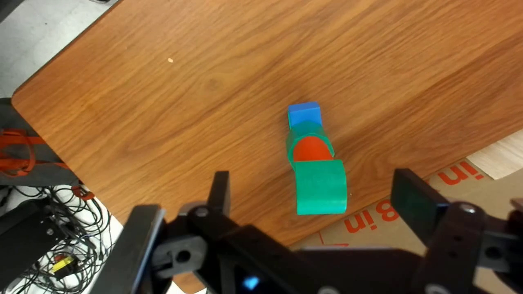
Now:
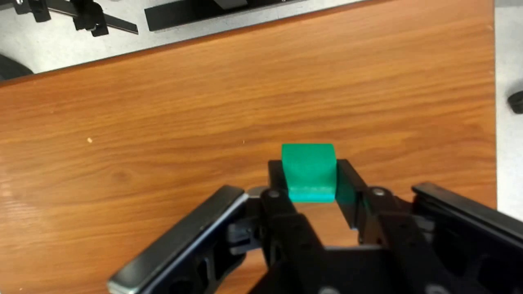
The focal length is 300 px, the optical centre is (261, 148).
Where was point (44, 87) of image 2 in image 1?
[110, 25]
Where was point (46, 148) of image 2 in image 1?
[135, 87]
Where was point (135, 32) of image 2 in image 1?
out of view
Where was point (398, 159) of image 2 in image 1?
out of view
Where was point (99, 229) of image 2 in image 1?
[211, 148]
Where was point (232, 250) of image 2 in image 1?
on the gripper
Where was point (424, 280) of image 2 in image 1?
on the gripper
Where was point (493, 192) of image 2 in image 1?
out of view
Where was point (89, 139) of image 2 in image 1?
[169, 60]
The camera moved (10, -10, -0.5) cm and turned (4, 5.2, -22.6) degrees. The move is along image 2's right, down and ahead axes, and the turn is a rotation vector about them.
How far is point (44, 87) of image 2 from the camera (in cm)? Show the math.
Match in image 1: (110, 25)
Lens distortion: small
Without the rotation = (110, 25) rotated by (-4, -5.2, 22.6) degrees = (137, -10)
Shift in y = -10 - 87 = -97 px
Pixels from centre = -10 - 148 = -158 px
Depth = (focal length × move down - pixels from centre × move ahead) / shift = (300 × (-10) - (-158) × (-0.5)) / (-97) = (-3000 - 79) / (-97) = -3079 / (-97) = 31.7 cm
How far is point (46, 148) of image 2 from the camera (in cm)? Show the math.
Match in image 1: (135, 87)
Lens distortion: small
Without the rotation = (135, 87) rotated by (-4, -5.2, 22.6) degrees = (135, 56)
Shift in y = 56 - 148 = -92 px
Pixels from centre = 56 - 148 = -92 px
Depth = (focal length × move down - pixels from centre × move ahead) / shift = (300 × (-10) - (-92) × (-0.5)) / (-92) = (-3000 - 46) / (-92) = -3046 / (-92) = 33.1 cm
